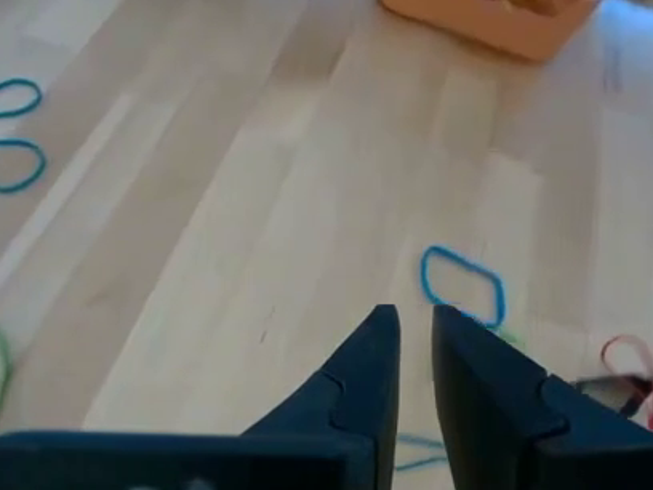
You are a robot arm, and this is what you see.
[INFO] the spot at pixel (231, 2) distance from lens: 454 millimeters
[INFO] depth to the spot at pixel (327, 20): 459 millimeters
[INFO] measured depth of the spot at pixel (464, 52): 461 millimeters
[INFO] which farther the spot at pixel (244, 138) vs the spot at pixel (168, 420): The spot at pixel (244, 138)
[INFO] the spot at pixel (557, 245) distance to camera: 377 millimeters
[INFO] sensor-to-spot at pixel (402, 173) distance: 390 millimeters
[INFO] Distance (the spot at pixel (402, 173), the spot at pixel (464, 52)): 155 millimeters
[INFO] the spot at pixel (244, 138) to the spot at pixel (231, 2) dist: 150 millimeters
